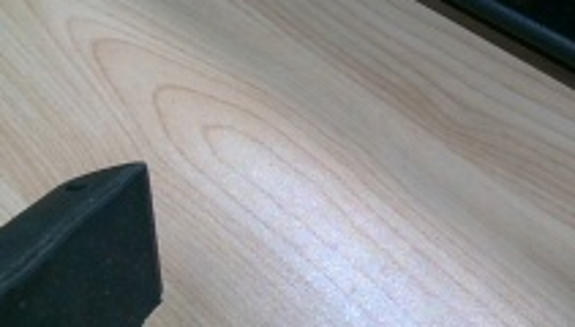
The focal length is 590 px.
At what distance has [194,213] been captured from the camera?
17.8 centimetres

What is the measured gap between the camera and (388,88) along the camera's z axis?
0.698ft

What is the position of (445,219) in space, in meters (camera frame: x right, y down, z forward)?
(0.048, 0.017, 0.175)

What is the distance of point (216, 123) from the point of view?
0.664 feet

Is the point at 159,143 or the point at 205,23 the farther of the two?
the point at 205,23

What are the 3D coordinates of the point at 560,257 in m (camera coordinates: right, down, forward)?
(0.079, 0.028, 0.164)

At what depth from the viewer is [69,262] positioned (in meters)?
0.078

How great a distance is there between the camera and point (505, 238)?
0.169 m

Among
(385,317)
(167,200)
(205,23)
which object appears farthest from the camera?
(205,23)

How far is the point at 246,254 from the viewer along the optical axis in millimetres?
169

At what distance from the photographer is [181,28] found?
0.236 metres

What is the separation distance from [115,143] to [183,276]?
2.19 inches

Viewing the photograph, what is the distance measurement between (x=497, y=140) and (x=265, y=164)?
0.258 ft

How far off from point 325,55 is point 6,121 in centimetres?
10.8

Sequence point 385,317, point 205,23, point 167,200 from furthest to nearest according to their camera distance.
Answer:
point 205,23 → point 167,200 → point 385,317

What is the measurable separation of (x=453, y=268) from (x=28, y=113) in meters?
0.144

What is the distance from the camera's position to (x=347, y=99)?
0.210 m

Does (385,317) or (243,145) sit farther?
(243,145)

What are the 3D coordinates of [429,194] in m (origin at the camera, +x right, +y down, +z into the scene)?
(0.044, 0.010, 0.181)

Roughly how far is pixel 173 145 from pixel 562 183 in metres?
0.126

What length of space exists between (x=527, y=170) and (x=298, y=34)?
103 millimetres

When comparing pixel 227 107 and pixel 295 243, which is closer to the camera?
pixel 295 243

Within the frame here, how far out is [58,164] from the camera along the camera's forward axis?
0.192 meters
